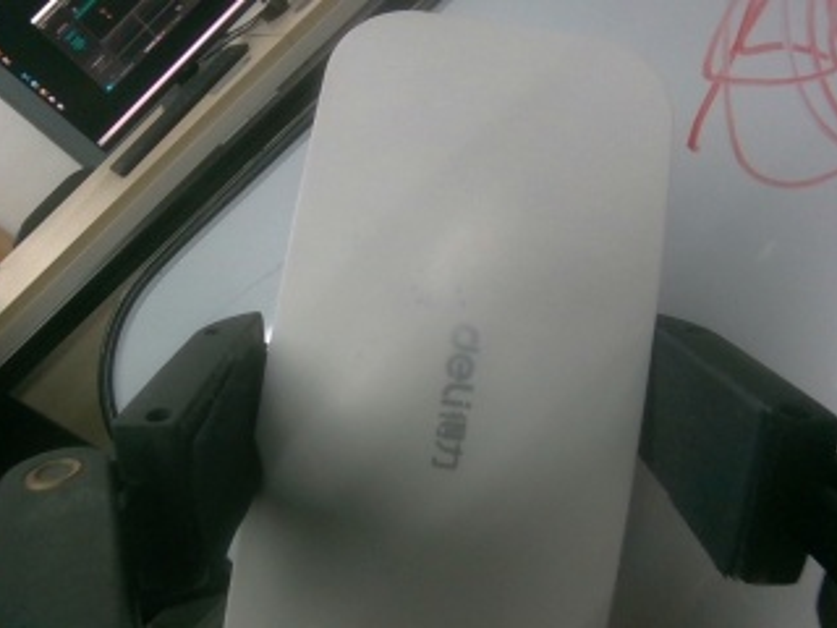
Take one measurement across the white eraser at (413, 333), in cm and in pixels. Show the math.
Physical size: about 5.8 cm
Endpoints: (277, 312), (644, 371)
Size in pixels = sqrt((644 - 277)^2 + (371 - 312)^2) = 372 px
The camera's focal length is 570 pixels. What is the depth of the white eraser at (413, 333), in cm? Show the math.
Depth = focal length * physical size / size in pixels = 570 * 5.8 / 372 = 8.9 cm
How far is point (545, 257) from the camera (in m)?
0.089
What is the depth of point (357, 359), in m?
0.088
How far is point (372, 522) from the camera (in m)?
0.086
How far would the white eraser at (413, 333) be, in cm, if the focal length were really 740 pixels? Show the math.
Depth = focal length * physical size / size in pixels = 740 * 5.8 / 372 = 11.5 cm
